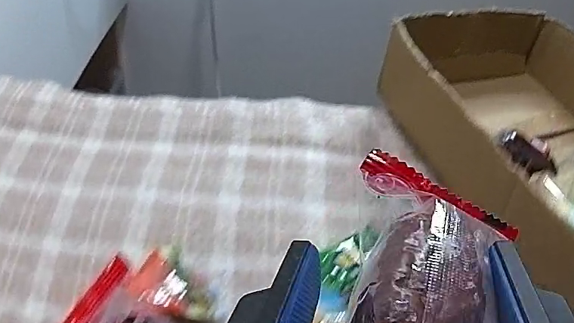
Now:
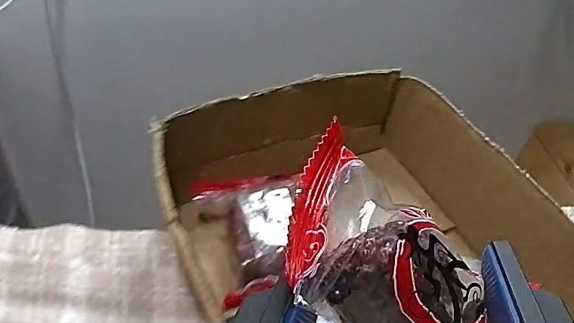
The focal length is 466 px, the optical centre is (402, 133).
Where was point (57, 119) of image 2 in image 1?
[188, 68]
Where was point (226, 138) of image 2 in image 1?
[432, 43]
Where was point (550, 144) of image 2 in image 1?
out of view
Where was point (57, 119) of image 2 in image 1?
[188, 69]
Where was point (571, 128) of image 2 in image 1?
out of view
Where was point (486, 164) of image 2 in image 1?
out of view
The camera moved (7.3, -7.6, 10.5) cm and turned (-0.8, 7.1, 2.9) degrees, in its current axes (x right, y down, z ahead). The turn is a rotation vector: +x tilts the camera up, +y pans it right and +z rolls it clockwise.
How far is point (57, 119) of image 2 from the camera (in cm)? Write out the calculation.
In image 1: (188, 69)
Lens distortion: too large to triangulate
Depth by eye ~ 56.2 cm
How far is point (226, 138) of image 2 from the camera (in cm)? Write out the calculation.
In image 1: (432, 43)
Lens distortion: too large to triangulate
Depth by eye ~ 24.4 cm
